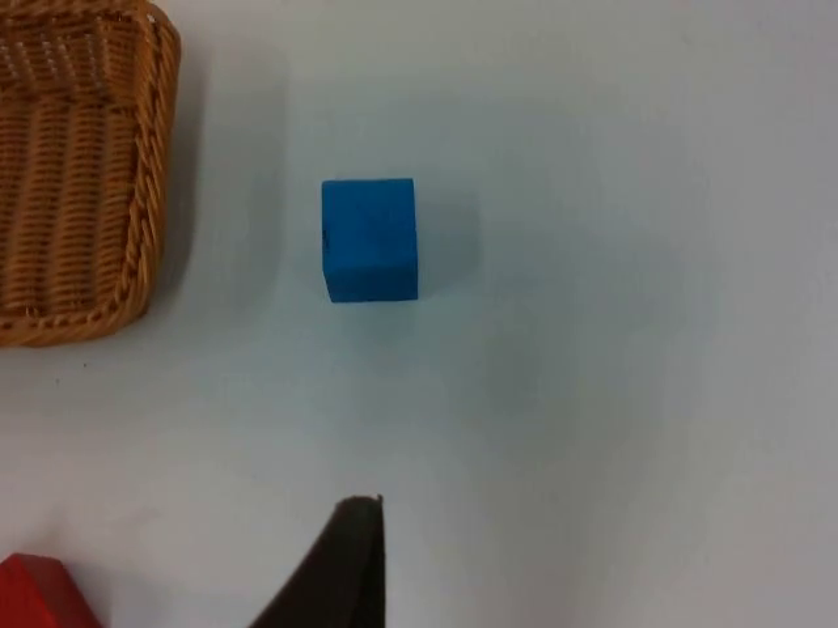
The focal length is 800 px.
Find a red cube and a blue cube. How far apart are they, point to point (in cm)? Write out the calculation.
Red cube: at (39, 593), depth ≈ 35.5 cm
Blue cube: at (369, 238), depth ≈ 40.7 cm
Offset in the image plane ≈ 21.6 cm
Depth offset = 40.7 - 35.5 = 5.2 cm
Distance = sqrt(offset in the image plane^2 + depth offset^2) = sqrt(21.6^2 + 5.2^2) = 22.2 cm
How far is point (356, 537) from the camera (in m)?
0.102
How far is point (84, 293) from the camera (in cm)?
43.7
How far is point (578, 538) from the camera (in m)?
0.406
